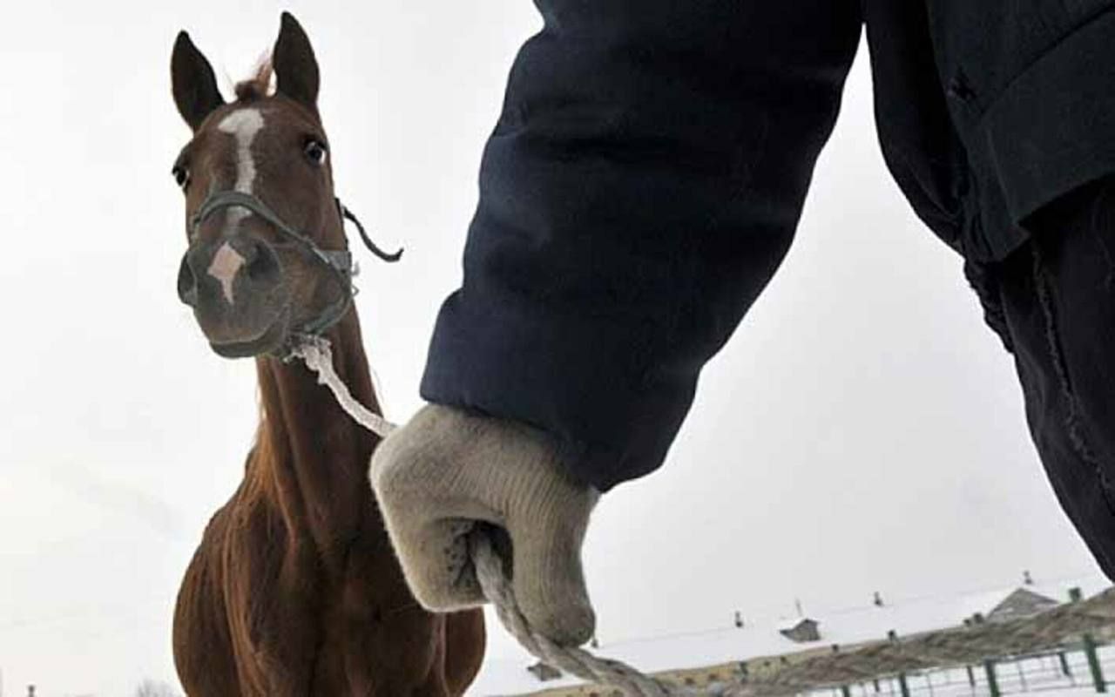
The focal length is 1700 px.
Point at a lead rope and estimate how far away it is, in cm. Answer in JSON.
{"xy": [494, 565], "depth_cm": 136.1}
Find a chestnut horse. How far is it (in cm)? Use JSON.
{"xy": [306, 454], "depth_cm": 262.7}
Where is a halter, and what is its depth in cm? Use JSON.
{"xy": [305, 246], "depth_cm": 256.6}
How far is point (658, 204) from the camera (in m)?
1.367
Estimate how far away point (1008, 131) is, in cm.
127.6
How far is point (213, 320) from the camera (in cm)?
238.0
